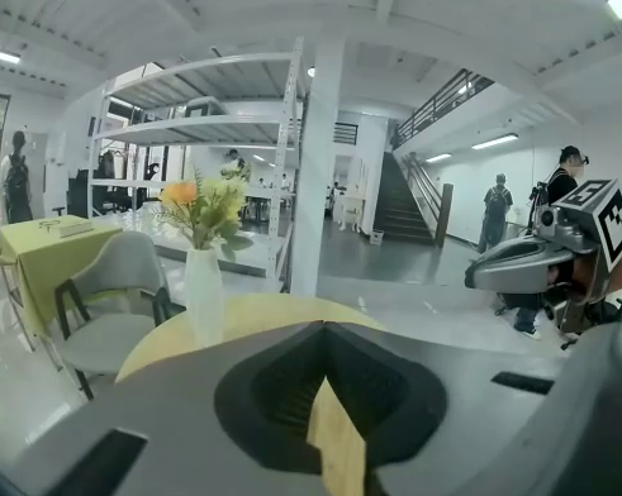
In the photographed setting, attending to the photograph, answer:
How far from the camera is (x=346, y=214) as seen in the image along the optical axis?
4.306 meters

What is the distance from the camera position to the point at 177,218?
0.270 m

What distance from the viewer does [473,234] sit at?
367.6cm

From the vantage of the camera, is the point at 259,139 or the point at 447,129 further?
the point at 447,129

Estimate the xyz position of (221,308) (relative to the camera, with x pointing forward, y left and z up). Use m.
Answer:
(0.373, 0.183, -0.125)

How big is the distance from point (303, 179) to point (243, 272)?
1104mm

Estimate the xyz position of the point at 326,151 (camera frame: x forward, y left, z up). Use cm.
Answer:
(139.4, -11.2, 77.0)

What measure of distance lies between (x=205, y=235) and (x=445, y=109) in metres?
5.639

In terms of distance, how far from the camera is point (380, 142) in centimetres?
314.2

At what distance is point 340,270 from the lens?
1962mm

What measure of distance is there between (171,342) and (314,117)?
161.1 centimetres

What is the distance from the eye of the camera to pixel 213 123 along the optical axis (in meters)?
0.963

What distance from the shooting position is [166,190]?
239mm

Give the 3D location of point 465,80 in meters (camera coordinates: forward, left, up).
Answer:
(2.344, -3.236, 3.491)

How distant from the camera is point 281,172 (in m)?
1.011

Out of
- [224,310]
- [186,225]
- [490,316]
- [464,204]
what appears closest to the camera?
[186,225]

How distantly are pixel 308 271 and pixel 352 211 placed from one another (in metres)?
2.962

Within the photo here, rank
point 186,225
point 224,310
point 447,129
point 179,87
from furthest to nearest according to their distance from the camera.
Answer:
point 447,129, point 179,87, point 224,310, point 186,225

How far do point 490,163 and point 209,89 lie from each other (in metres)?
5.229

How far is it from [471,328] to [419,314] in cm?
52.8

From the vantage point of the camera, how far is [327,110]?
130.2cm

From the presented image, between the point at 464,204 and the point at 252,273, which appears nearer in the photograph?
the point at 252,273

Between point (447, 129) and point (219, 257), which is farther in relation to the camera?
point (447, 129)
